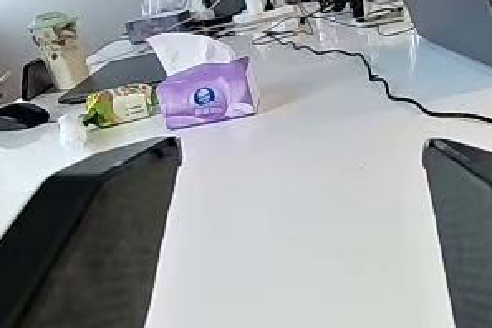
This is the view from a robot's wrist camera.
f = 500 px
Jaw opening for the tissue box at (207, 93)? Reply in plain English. The breadth of the tissue box at (207, 93) is about 7.4 centimeters.
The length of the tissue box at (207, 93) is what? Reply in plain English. From one end to the other, the tissue box at (207, 93) is roughly 12.7 centimeters.
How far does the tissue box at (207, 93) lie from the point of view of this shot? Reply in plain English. The estimated depth of the tissue box at (207, 93) from the camera is 65.9 centimeters.
